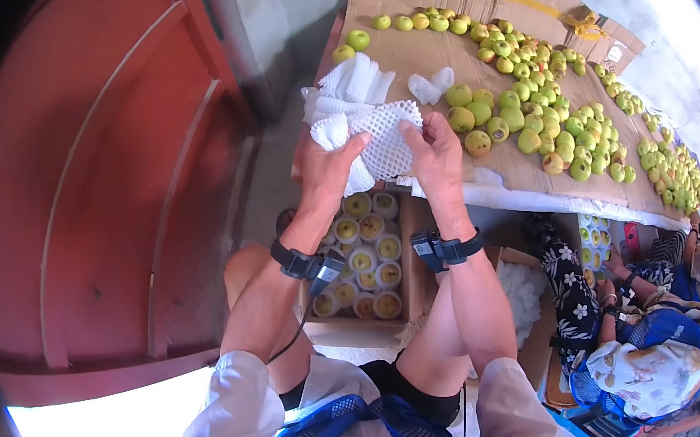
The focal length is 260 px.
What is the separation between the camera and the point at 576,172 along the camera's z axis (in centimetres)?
46.7

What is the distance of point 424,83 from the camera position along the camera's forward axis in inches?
21.49

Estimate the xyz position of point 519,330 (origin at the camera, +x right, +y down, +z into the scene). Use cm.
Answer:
(52.7, 35.1, 64.1)

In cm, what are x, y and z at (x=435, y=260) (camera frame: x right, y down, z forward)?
(12.8, 6.3, 37.5)

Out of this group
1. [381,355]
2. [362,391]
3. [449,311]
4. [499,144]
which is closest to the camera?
[449,311]

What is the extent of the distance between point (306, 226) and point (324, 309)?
44.2 cm

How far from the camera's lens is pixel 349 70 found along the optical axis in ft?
1.842

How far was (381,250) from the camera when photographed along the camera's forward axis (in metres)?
0.733

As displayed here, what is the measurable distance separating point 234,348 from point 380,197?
1.937 feet

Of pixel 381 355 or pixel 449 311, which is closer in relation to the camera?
pixel 449 311

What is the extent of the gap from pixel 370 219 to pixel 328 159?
1.450ft

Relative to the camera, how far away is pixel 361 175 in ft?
1.215

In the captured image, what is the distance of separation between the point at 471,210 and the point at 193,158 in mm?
891

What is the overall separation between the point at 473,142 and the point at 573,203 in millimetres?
318

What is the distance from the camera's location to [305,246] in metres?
0.334

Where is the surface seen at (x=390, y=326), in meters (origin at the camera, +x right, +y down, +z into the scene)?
(0.096, 0.263, 0.597)

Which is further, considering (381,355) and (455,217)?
(381,355)

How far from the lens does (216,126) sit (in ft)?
2.351

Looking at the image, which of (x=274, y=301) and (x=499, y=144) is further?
(x=499, y=144)

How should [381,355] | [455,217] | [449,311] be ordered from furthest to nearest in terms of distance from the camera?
[381,355]
[449,311]
[455,217]

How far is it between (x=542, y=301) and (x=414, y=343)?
20.31 inches

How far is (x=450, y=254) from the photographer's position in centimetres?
32.8

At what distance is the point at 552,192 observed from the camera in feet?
1.589
